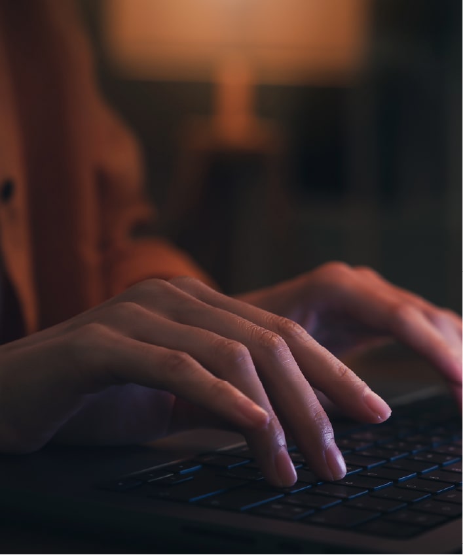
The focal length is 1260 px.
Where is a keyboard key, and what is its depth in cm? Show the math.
Position in the image: (195, 488)
Endpoints: (148, 496), (245, 482)
Apparent span = √((245 − 148)² + (496 − 482)²) = 98 px
True span ≈ 3.0 cm
Distance = focal length × true span / apparent span = 1260 × 3.0 / 98 = 38.6 cm
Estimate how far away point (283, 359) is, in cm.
41.3
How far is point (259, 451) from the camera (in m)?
0.391
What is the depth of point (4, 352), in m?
0.437
